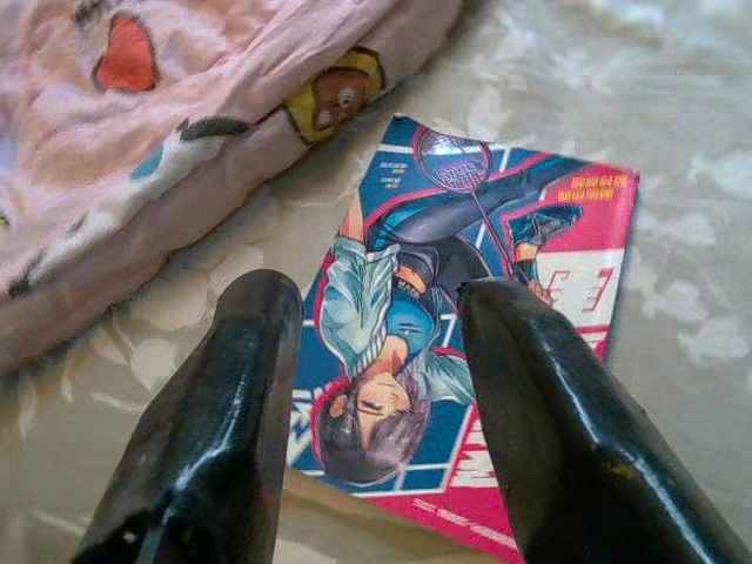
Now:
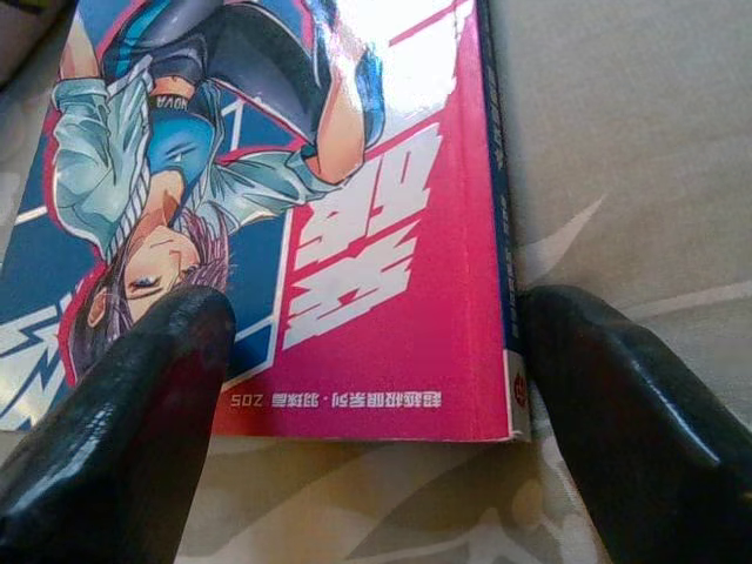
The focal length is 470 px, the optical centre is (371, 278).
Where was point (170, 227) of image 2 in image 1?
[394, 377]
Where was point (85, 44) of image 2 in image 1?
[358, 214]
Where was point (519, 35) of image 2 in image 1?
[624, 367]
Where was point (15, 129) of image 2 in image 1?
[278, 229]
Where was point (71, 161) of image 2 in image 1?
[335, 296]
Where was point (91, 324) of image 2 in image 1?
[332, 415]
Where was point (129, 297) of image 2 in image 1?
[360, 409]
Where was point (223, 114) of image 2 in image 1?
[442, 318]
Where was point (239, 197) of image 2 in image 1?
[442, 381]
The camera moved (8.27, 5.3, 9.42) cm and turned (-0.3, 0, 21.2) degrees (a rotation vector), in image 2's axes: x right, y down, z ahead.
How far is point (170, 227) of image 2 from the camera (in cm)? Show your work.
In image 1: (394, 377)
Lens distortion: small
With the camera's turn undone = (394, 377) rotated by (0.3, 0, -21.2) degrees = (428, 359)
Parallax in x = 428 - 170 = 258 px
Pixels from centre = 428 - 371 = 57 px
Depth = (focal length * move right - pixels from centre * move ahead) / parallax = (470 * 8.27 - 57 * 9.42) / 258 = (3886.9 - 536.94) / 258 = 3349.96 / 258 = 13.0 cm
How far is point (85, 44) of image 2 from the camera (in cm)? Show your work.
In image 1: (358, 214)
Lens distortion: small
With the camera's turn undone = (358, 214) rotated by (0.3, 0, -21.2) degrees = (335, 221)
Parallax in x = 335 - 85 = 250 px
Pixels from centre = 335 - 371 = -36 px
Depth = (focal length * move right - pixels from centre * move ahead) / parallax = (470 * 8.27 - (-36) * 9.42) / 250 = (3886.9 - (-339.12)) / 250 = 4226.02 / 250 = 16.9 cm
